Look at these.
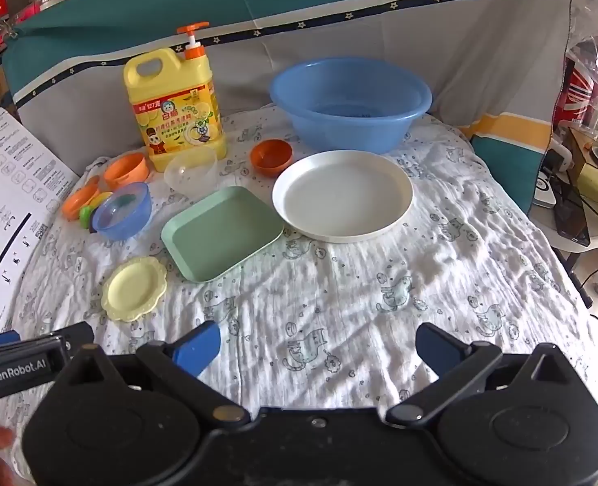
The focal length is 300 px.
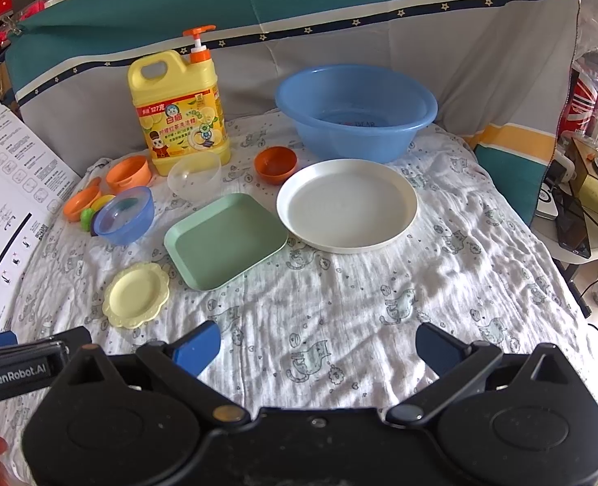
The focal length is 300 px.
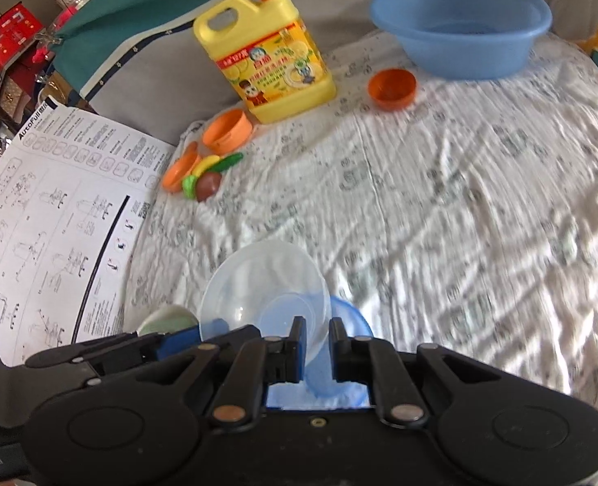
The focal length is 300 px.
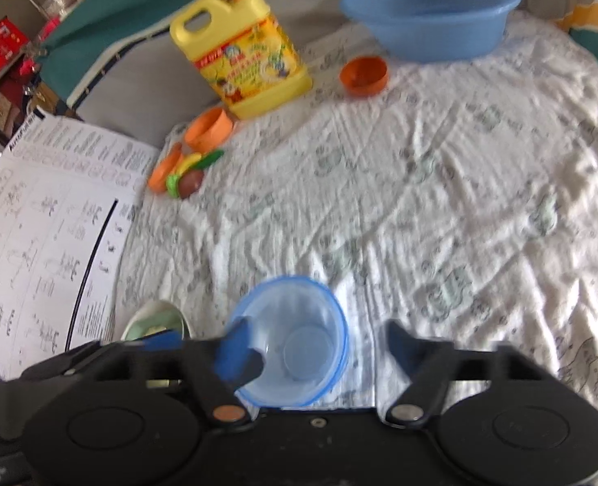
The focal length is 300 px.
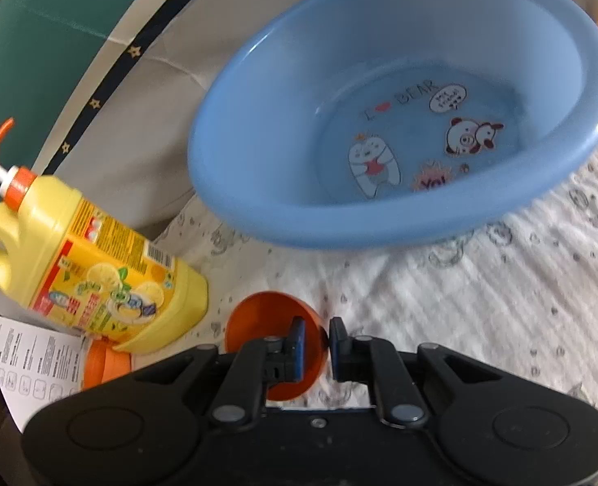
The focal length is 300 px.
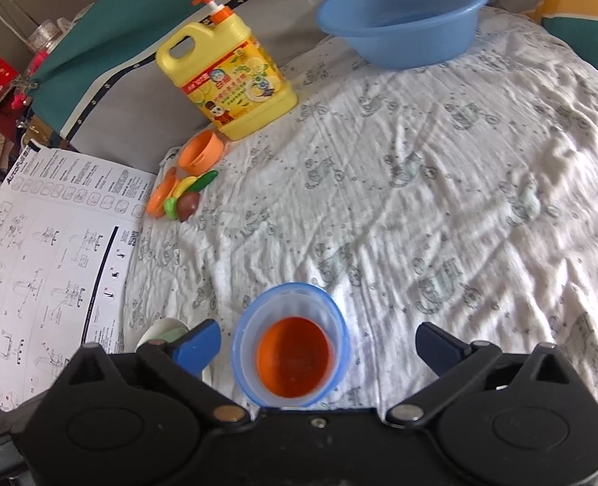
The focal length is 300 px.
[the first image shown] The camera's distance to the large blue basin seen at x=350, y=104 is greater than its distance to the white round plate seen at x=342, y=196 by 17.6 centimeters.
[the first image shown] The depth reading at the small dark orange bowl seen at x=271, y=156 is 47.2 centimeters.
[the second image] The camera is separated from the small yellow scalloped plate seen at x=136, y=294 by 33.9 centimeters.
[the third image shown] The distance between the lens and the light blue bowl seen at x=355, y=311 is 21.3 centimeters.
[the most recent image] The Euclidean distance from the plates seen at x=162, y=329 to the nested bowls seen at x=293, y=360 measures 22.4 centimeters.
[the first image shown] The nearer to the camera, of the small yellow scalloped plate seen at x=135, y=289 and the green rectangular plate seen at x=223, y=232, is the small yellow scalloped plate.
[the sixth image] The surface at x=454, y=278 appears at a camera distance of 21.8 centimeters.
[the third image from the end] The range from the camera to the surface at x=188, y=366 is 7.5 centimeters.
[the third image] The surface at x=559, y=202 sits 20.2 centimeters from the camera.
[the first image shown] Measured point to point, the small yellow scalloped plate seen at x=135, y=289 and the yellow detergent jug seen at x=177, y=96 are 30.5 centimeters apart.
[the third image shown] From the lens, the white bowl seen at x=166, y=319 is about 35.5 centimeters away.
